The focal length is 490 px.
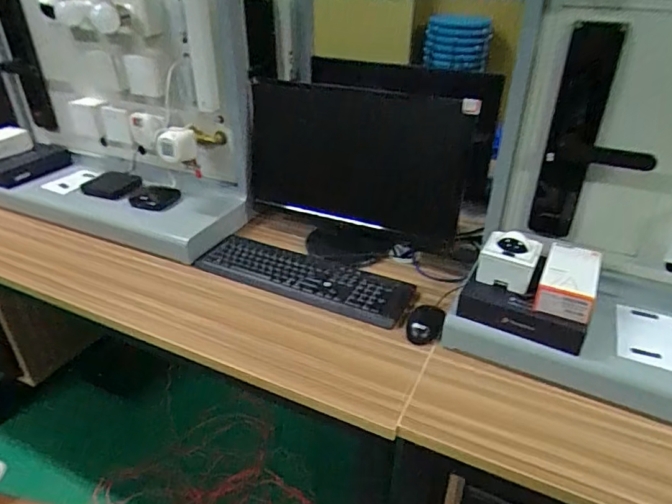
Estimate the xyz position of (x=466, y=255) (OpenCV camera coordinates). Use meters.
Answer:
(0.310, 0.008, 1.173)

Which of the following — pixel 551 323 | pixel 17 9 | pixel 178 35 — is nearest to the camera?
pixel 551 323

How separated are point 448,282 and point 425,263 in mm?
89

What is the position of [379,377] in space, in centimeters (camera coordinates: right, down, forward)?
(7.3, 21.2, 82.9)

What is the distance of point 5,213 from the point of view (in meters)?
1.334

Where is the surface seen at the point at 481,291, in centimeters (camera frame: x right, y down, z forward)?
(25.2, 6.9, 85.7)

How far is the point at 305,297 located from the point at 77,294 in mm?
490

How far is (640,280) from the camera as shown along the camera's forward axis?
36.91 inches

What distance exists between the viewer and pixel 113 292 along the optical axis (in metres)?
1.042

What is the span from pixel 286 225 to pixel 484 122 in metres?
0.522

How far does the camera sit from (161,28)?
3.695 feet

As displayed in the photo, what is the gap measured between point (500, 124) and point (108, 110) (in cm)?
97.1

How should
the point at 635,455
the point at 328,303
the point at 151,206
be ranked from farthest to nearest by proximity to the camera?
the point at 151,206 → the point at 328,303 → the point at 635,455

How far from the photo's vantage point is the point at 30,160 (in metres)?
1.433

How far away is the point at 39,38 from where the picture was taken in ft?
4.466

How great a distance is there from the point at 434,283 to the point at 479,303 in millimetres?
223

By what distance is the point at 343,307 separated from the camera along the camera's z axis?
974 mm

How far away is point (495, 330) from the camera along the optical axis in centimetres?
84.7

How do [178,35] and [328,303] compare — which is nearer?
[328,303]

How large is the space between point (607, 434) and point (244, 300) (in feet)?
2.223

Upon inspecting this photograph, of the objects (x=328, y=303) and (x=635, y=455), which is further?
(x=328, y=303)

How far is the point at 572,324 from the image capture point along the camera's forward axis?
0.786 meters

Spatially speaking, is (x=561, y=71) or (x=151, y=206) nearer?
(x=561, y=71)
